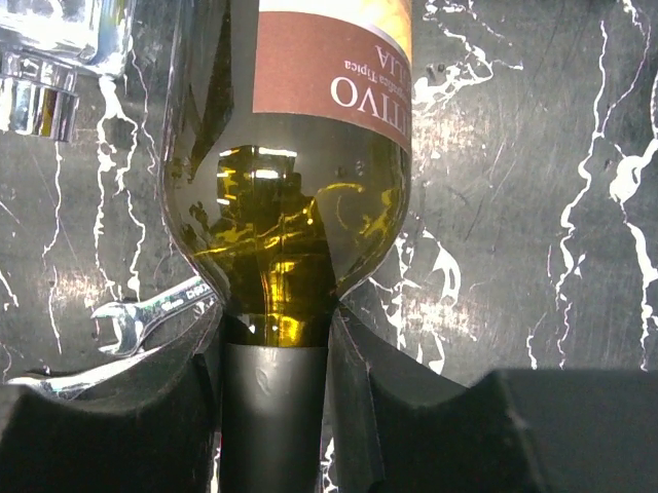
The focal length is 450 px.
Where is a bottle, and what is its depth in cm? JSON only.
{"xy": [286, 177], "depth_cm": 10.4}
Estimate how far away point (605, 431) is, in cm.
3.2
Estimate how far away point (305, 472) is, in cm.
11.6
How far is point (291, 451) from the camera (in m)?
0.113
